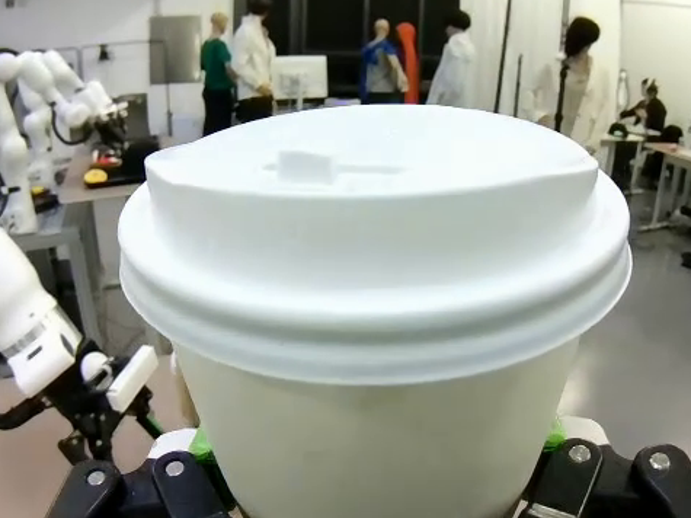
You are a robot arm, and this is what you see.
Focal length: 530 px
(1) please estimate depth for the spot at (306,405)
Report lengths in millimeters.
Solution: 72 mm
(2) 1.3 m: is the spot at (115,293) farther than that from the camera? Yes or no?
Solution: Yes
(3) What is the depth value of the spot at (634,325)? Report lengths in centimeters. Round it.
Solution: 291 cm
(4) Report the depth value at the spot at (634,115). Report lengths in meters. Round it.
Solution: 5.71 m
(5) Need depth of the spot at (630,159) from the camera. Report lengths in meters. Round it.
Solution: 5.48 m
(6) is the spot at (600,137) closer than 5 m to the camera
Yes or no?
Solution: Yes
